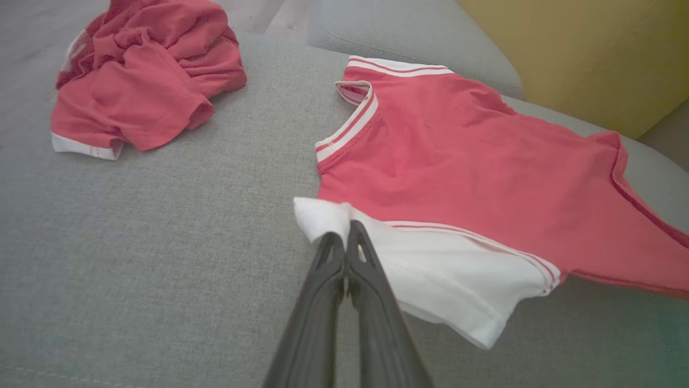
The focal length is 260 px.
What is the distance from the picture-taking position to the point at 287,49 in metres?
0.38

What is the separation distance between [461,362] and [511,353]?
4.5 cm

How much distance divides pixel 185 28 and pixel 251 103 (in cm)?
8.8

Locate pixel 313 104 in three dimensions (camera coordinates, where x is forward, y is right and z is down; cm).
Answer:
(29.6, -3.6, -11.4)

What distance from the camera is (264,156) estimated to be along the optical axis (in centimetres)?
23.6

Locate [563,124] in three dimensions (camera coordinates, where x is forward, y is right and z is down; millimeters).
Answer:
(437, 375, -140)

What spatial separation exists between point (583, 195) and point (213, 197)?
37.9 centimetres

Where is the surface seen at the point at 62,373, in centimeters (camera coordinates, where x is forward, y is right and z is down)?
(13.1, -15.3, 9.1)

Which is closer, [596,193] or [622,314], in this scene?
[622,314]

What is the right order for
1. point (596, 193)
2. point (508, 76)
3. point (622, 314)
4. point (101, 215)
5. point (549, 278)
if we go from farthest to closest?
1. point (508, 76)
2. point (596, 193)
3. point (622, 314)
4. point (101, 215)
5. point (549, 278)

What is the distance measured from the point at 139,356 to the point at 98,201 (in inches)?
4.56

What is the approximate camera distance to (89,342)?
0.467 ft

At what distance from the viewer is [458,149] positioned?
11.07 inches

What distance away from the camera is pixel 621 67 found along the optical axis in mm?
531

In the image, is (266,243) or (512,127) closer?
(266,243)

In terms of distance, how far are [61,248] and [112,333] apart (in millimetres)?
71

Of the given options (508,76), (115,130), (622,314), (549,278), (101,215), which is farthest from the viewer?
(508,76)

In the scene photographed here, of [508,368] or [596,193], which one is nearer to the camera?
[508,368]

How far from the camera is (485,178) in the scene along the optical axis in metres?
0.27

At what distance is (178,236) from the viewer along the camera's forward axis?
0.601ft

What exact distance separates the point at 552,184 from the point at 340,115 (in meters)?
0.25

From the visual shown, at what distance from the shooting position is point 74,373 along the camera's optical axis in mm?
132

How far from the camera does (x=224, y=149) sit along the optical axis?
9.10 inches
